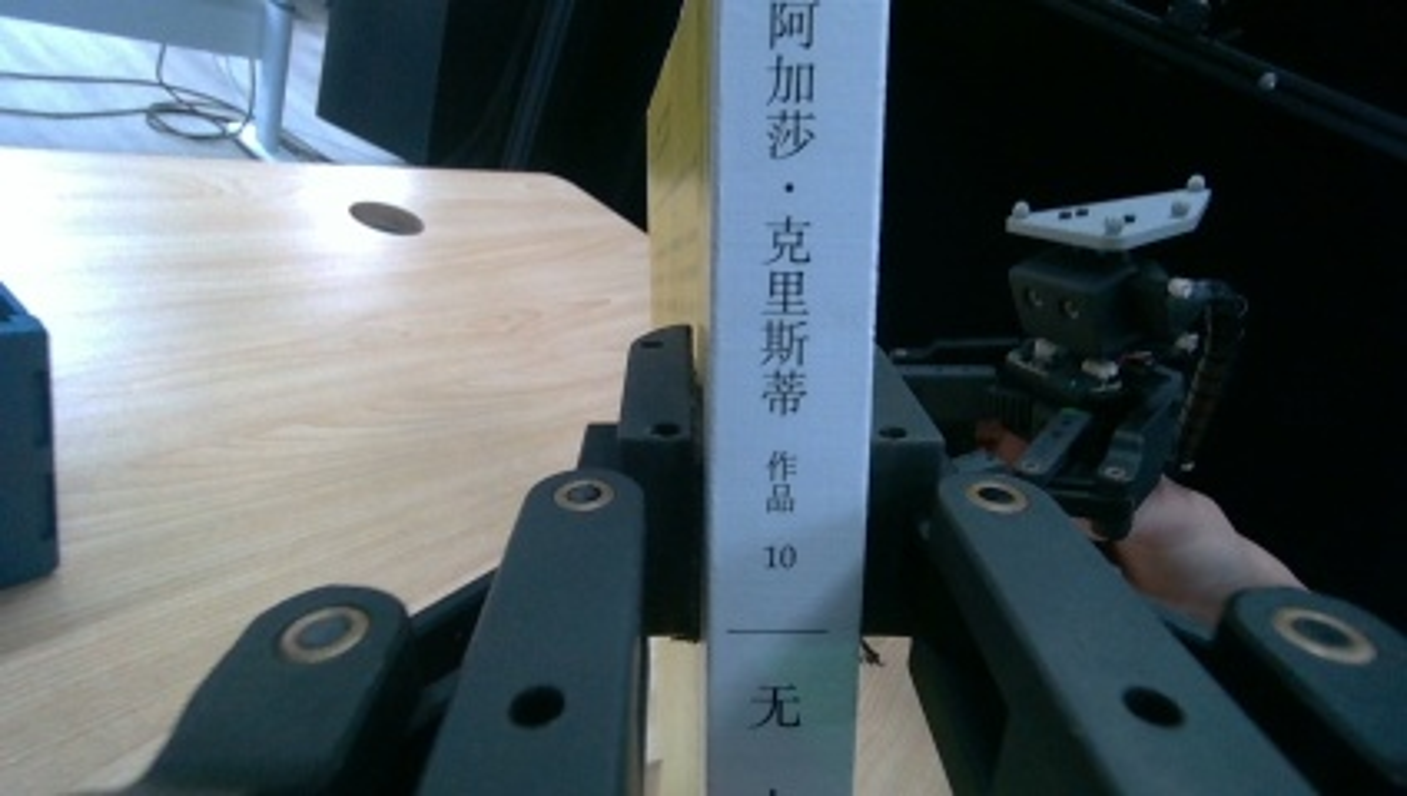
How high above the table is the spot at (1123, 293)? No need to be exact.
0.19 metres.

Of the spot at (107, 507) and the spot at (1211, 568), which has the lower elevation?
The spot at (107, 507).

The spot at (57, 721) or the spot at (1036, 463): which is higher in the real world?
The spot at (1036, 463).

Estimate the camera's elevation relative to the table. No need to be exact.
0.22 metres.

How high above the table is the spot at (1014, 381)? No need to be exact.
0.14 metres.

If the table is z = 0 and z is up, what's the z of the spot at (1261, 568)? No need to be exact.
0.12 metres.

